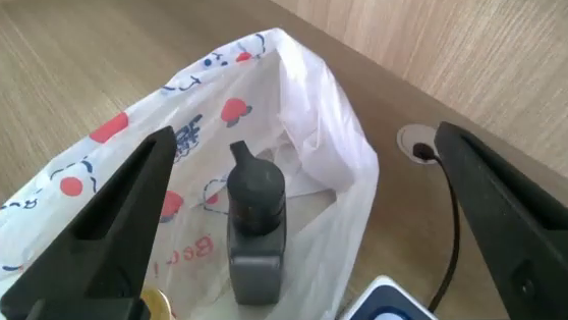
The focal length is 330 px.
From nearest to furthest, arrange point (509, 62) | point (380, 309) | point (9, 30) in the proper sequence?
point (380, 309), point (509, 62), point (9, 30)

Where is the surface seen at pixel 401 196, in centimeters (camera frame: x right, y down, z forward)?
(12.1, 3.7, 34.3)

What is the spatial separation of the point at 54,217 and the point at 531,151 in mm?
461

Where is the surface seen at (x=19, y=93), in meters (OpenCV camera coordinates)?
(-0.314, -0.079, 0.378)

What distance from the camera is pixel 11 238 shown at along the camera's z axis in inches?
6.21

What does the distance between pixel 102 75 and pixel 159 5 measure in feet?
0.626

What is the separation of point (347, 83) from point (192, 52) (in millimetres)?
219

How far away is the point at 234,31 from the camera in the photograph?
49.8 centimetres

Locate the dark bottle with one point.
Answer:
[256,224]

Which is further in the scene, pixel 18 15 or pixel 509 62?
pixel 18 15

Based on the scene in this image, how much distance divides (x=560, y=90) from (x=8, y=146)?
22.20 inches

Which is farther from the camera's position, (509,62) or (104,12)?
(104,12)

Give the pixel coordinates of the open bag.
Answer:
[289, 103]

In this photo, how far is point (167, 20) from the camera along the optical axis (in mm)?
502

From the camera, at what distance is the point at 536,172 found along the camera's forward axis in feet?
1.223

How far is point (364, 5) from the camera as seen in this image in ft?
1.429

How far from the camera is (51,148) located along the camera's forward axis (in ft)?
1.090

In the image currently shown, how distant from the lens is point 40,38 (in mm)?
452

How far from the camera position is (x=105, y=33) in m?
0.472
